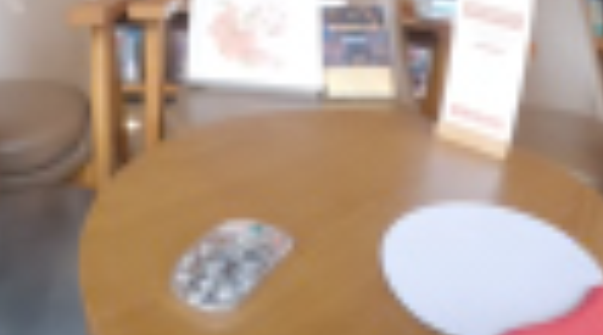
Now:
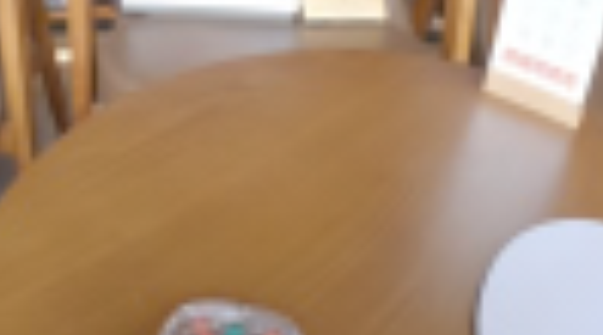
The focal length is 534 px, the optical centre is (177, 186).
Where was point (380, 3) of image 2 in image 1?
[387, 82]
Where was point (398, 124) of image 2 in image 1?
[363, 152]
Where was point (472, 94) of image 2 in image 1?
[427, 138]
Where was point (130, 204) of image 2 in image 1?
[190, 181]
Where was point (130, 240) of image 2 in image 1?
[189, 196]
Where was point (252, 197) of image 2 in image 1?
[260, 181]
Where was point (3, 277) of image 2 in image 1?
[118, 207]
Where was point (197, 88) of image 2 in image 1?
[235, 128]
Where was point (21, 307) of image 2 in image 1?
[128, 219]
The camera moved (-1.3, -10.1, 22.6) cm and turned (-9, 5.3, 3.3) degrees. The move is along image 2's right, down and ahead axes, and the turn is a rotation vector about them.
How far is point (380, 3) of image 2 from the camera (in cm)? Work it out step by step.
Same point in image 1: (387, 82)
Lens distortion: too large to triangulate
Depth ≈ 85.4 cm
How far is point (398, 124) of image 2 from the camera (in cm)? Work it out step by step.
Same point in image 1: (363, 152)
Lens distortion: too large to triangulate
Depth ≈ 38.9 cm
